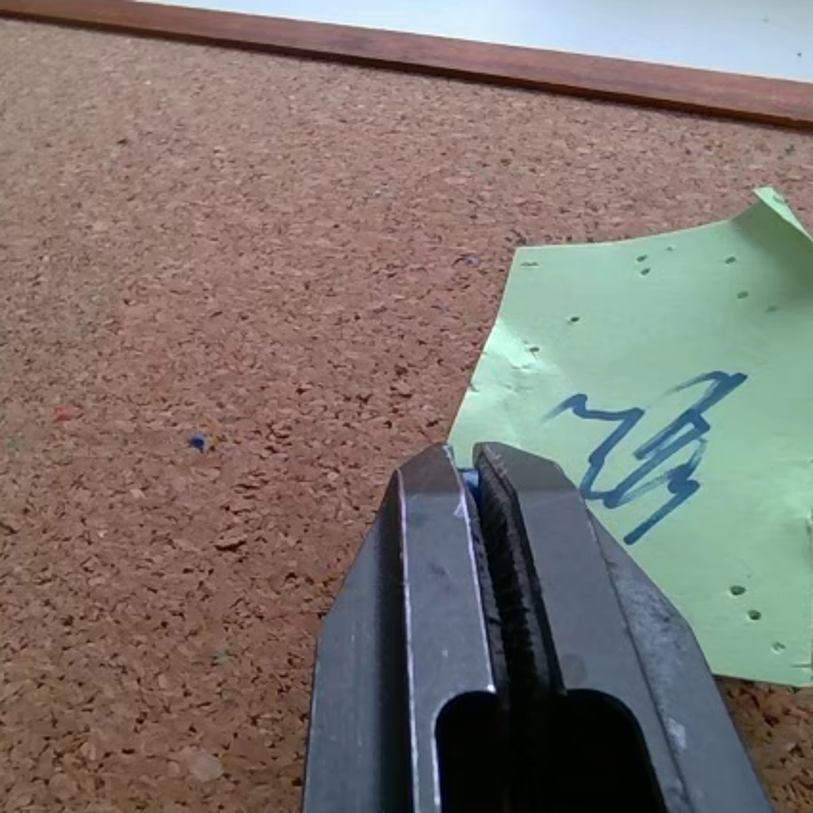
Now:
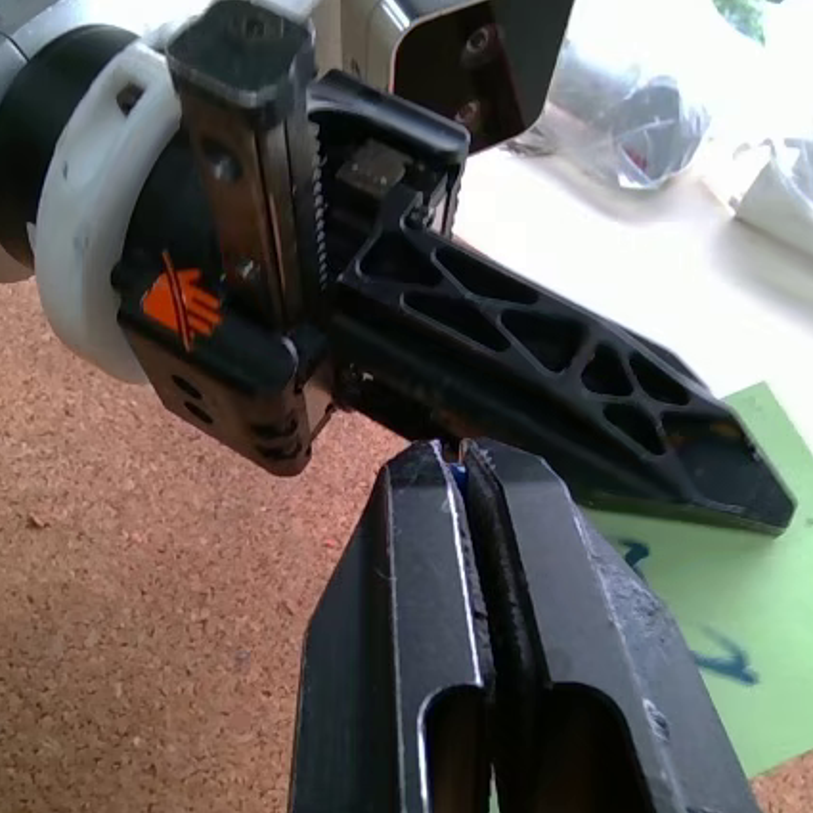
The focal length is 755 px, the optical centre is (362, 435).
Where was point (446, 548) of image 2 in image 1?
on the gripper
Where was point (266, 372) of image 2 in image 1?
moved
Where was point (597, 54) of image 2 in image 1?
out of view
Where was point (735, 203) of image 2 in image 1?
out of view
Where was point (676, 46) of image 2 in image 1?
out of view
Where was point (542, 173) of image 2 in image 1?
out of view
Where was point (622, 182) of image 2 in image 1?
out of view
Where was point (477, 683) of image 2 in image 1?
on the gripper
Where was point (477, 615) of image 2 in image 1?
on the gripper
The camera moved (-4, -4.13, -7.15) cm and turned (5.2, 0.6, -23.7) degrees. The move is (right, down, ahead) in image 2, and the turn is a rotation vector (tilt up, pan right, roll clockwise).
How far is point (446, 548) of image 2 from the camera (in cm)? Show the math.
In image 1: it moves with the camera, so can't triangulate
Depth by eye ≈ 7.1 cm
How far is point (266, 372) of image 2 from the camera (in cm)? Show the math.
In image 1: it moved, so can't triangulate
Depth by eye ≈ 10.8 cm
